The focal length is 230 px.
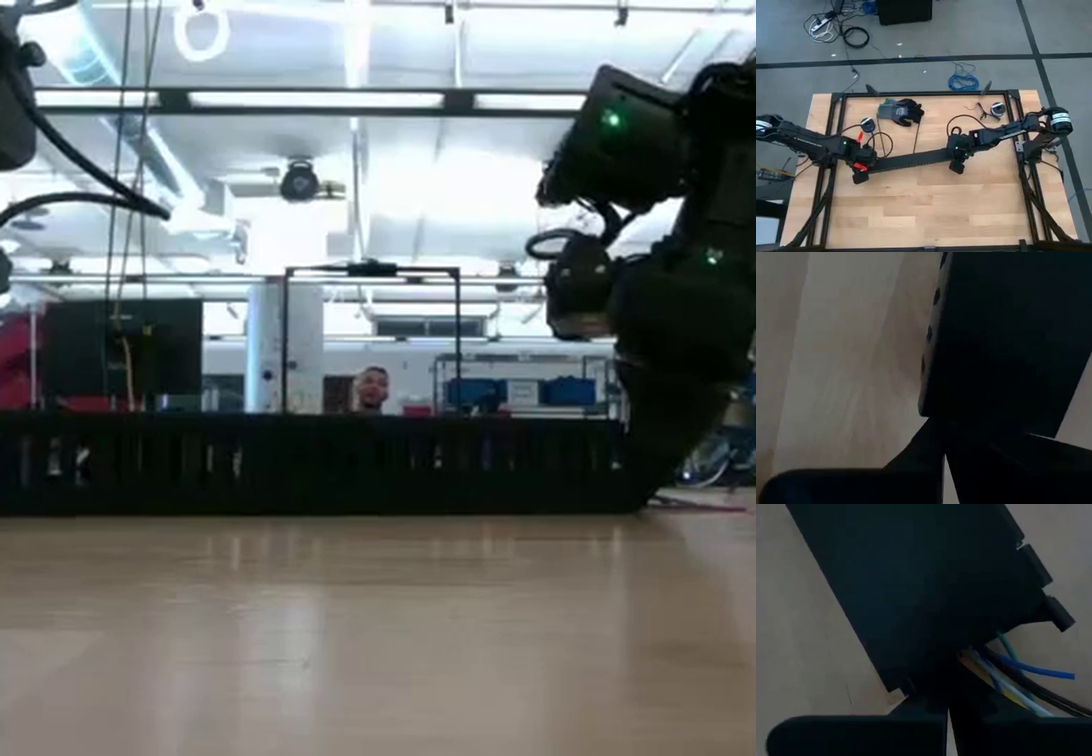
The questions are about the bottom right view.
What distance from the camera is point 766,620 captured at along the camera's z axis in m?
0.134

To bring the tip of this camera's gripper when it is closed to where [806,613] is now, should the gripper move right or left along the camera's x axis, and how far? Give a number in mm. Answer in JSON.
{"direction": "left", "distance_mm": 78}

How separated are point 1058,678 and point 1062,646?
1.5cm

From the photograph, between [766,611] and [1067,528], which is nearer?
[1067,528]

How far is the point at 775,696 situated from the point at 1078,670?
0.521 feet

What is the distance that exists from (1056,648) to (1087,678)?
1.8cm

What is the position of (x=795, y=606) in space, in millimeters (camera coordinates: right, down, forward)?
(-74, -14, 131)

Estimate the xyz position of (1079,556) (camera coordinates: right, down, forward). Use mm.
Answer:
(72, -34, 104)

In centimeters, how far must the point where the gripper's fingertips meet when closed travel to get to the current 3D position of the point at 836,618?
6.6

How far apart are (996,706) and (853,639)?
0.279ft

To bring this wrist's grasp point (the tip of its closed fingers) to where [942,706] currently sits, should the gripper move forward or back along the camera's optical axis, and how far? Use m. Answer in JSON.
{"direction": "back", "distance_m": 0.045}

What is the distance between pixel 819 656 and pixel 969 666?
81mm

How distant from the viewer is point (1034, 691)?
102 millimetres

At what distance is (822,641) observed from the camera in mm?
126

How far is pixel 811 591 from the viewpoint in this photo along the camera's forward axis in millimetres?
130

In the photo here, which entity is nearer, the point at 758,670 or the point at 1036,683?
the point at 1036,683

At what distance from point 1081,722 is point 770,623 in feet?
0.500

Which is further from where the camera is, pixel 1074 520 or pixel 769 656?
pixel 769 656

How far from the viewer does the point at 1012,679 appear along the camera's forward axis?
0.104 metres

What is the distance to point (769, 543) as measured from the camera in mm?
137

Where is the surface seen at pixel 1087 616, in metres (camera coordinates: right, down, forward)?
(0.074, -0.006, 0.102)

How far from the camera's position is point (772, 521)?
0.138 metres

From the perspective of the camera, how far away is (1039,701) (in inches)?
4.10

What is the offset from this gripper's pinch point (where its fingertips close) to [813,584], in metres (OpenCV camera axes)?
(-0.074, -0.045, 0.020)

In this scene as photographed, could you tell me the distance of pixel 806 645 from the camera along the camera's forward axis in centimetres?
12.8
